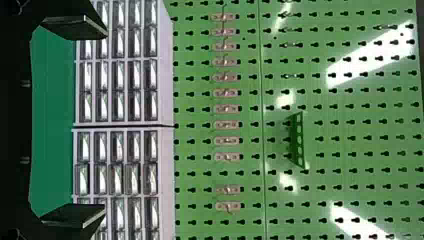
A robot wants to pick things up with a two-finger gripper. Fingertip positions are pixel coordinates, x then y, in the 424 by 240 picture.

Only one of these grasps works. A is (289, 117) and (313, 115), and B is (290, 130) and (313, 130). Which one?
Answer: B

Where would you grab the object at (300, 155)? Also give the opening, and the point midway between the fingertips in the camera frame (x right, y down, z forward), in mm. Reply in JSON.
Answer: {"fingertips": [[290, 141], [313, 133]], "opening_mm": 70, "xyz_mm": [257, 44, 622]}

